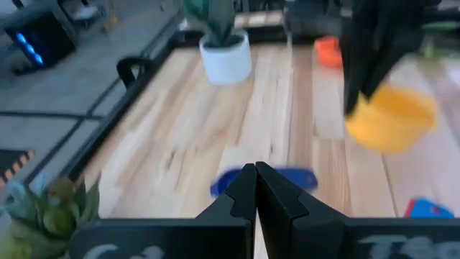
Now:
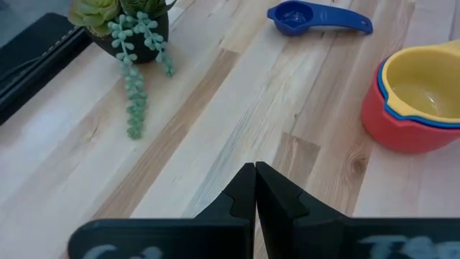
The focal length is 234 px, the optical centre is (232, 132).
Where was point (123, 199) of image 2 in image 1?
out of view
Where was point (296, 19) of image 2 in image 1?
hidden
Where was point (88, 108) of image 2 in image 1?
out of view
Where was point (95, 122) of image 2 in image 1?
out of view
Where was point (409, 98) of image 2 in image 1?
out of view
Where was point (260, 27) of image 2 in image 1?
[207, 199]
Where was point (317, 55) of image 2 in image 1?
hidden
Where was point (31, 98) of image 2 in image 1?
out of view
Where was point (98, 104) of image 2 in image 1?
out of view
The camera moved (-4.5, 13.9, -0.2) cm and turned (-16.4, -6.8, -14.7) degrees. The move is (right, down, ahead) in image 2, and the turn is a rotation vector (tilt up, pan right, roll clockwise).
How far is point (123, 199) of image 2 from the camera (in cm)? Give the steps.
Match in image 1: out of view, so can't triangulate
Depth ≈ 22.6 cm
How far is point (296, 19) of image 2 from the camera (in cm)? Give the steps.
Match in image 1: hidden, so can't triangulate
Depth ≈ 30.2 cm
